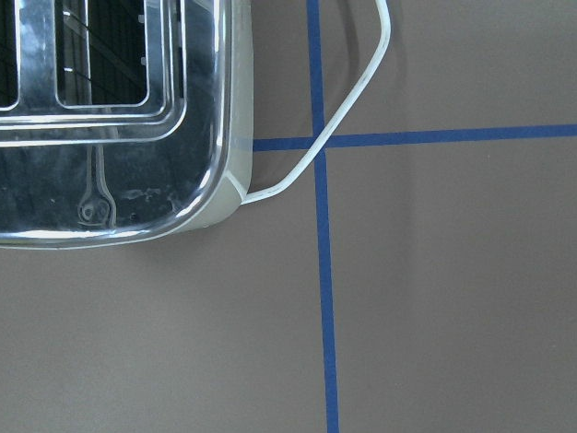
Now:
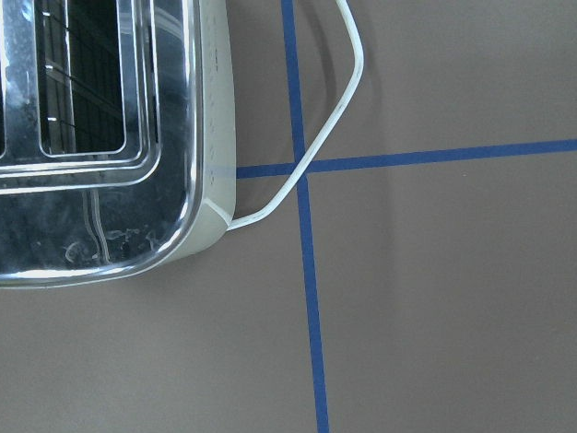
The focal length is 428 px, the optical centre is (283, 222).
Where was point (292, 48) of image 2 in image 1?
[315, 16]
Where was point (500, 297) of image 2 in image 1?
[518, 283]
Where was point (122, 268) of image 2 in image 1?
[138, 231]
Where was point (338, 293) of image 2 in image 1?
[352, 273]
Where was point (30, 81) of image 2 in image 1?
[47, 25]
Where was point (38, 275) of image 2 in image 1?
[50, 234]
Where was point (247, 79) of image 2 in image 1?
[267, 47]
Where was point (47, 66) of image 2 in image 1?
[64, 12]
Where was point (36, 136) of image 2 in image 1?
[52, 85]
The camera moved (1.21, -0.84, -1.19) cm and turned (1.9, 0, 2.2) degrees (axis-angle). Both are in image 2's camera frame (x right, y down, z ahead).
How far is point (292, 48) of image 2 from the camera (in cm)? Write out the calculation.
Match in image 1: (315, 16)
Lens distortion: small
With the camera's turn undone = (315, 16) rotated by (-1.9, 0, -2.2) degrees = (307, 32)
Disparity in y = 32 - 48 = -16 px
Pixels from centre = 32 - 222 = -190 px
Depth = (focal length * move down - pixels from centre * move ahead) / disparity = (428 * (-0.84) - (-190) * (-1.19)) / (-16) = (-359.52 - 226.1) / (-16) = -585.62 / (-16) = 36.6 cm
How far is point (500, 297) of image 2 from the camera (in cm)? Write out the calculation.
Match in image 1: (518, 283)
Lens distortion: small
With the camera's turn undone = (518, 283) rotated by (-1.9, 0, -2.2) degrees = (522, 288)
Disparity in x = 522 - 500 = 22 px
Pixels from centre = 522 - 283 = 239 px
Depth = (focal length * move right - pixels from centre * move ahead) / disparity = (428 * 1.21 - 239 * (-1.19)) / 22 = (517.88 - (-284.41)) / 22 = 802.29 / 22 = 36.5 cm
